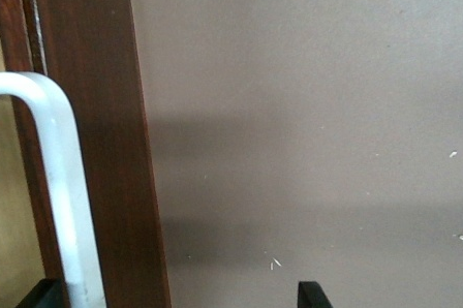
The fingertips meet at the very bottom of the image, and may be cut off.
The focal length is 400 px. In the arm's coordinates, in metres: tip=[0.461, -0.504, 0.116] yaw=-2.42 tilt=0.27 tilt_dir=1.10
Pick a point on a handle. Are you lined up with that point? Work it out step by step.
Handle: at (43, 96)
Spot straight below the gripper: (234, 205)
Error right in the picture ≈ -0.034 m
Error up in the picture ≈ 0.086 m
Picture right, in the arm's axes = (cos(yaw), sin(yaw)) = (cos(-2.42), sin(-2.42)) = (-0.751, -0.661)
Picture up, in the arm's axes = (-sin(yaw), cos(yaw)) = (0.661, -0.751)
Move = error right × picture right + error up × picture up = -0.034 × (-0.751, -0.661) + 0.086 × (0.661, -0.751) = (0.082, -0.042) m
Target = tip + move = (0.461, -0.504) + (0.082, -0.042) = (0.543, -0.546) m
Length of the move = √(0.082² + (-0.042)²) = 0.092 m
Lined up (within 0.02 m)? 0.092 ≥ 0.02, so no
